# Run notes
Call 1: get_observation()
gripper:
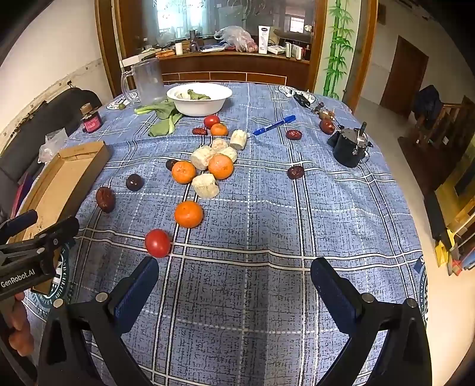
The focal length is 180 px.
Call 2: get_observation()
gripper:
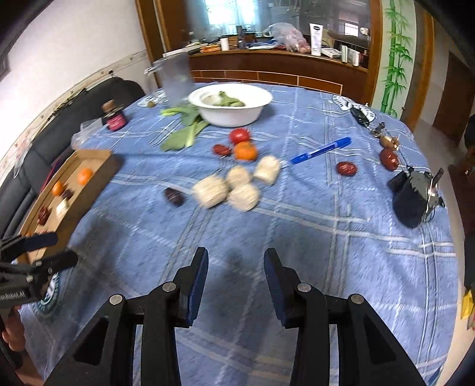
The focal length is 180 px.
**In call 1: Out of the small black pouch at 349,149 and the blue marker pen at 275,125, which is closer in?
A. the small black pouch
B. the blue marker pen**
A

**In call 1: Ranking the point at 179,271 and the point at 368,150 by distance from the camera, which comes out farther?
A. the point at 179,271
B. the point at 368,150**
B

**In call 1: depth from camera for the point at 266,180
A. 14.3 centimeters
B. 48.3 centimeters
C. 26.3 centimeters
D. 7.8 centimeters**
C

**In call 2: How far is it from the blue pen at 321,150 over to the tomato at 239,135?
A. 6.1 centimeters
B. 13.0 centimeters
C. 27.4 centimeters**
B

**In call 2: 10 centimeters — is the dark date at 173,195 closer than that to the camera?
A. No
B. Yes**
A

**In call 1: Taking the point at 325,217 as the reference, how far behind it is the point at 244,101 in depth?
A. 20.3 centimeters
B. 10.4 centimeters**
A

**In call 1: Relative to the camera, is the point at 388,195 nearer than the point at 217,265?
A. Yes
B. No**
B

